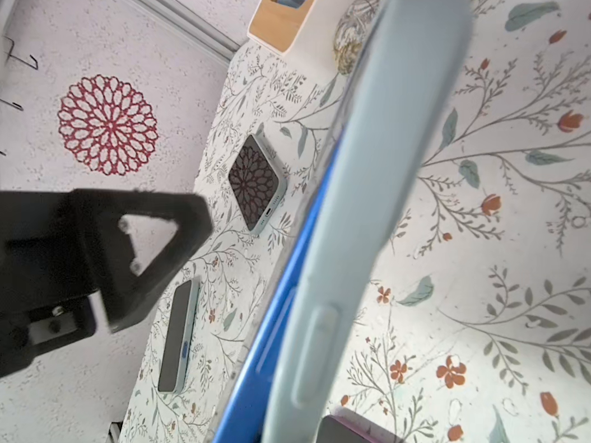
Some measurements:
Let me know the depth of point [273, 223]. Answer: Maybe 42.9 centimetres.
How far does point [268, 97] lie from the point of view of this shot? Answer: The camera is 55.3 centimetres from point [268, 97].
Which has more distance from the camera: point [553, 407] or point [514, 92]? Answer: Point [514, 92] is further.
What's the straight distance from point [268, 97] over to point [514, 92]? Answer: Roughly 36.8 centimetres in a straight line.
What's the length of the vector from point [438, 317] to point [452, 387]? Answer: Just about 3.8 centimetres.
